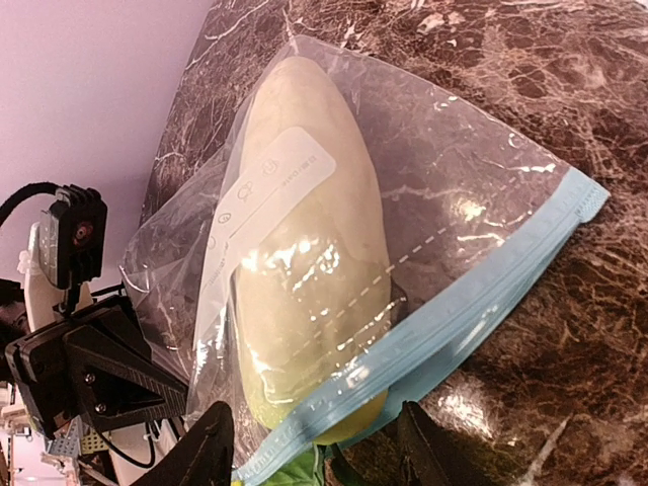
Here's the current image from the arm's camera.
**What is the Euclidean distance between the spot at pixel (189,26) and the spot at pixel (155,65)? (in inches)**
3.9 in

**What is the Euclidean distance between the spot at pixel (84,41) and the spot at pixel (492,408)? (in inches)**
27.2 in

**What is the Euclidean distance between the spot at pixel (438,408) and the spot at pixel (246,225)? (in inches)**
4.2 in

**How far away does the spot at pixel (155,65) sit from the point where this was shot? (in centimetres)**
51.4 cm

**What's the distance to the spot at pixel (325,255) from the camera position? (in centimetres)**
11.2 cm

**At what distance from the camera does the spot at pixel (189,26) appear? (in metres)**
0.524 m

